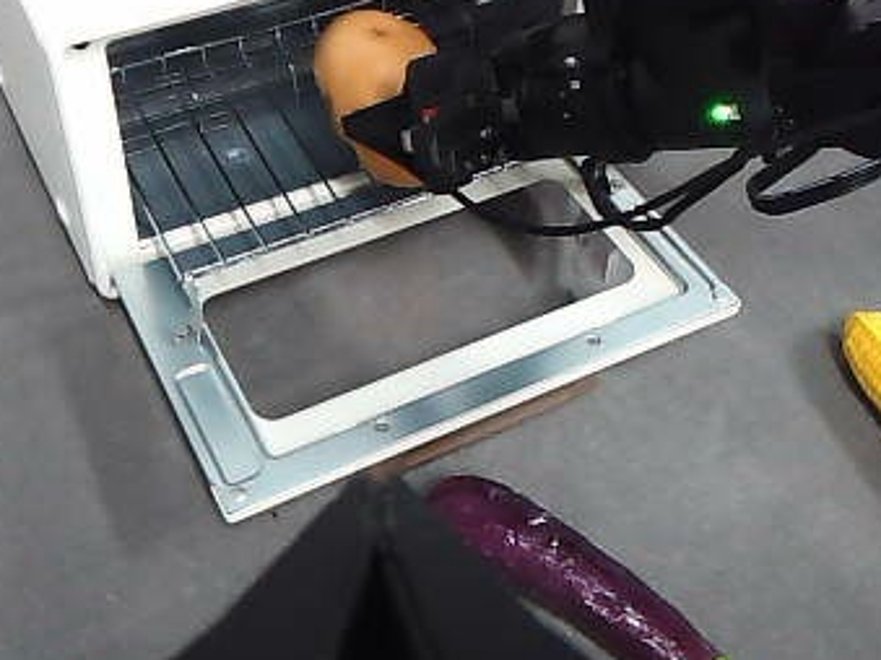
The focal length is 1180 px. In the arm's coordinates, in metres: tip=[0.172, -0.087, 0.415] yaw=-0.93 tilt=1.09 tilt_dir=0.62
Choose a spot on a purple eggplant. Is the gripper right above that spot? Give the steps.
Purple eggplant: pixel (544, 554)
Where the gripper would land: below the picture
Error right in the picture ≈ 0.089 m
Error up in the picture ≈ 0.199 m
Picture right, in the arm's axes = (cos(yaw), sin(yaw)) = (cos(-0.93), sin(-0.93)) = (0.598, -0.802)
Picture up, in the arm's axes = (-sin(yaw), cos(yaw)) = (0.802, 0.598)
Move = error right · picture right + error up · picture up = 0.089 · (0.598, -0.802) + 0.199 · (0.802, 0.598) = (0.213, 0.048) m
Goal = tip + move = (0.172, -0.087) + (0.213, 0.048) = (0.385, -0.039) m
Distance to move = √(0.213² + 0.048²) = 0.218 m
Lined up (within 0.02 m)? 0.218 ≥ 0.02, so no
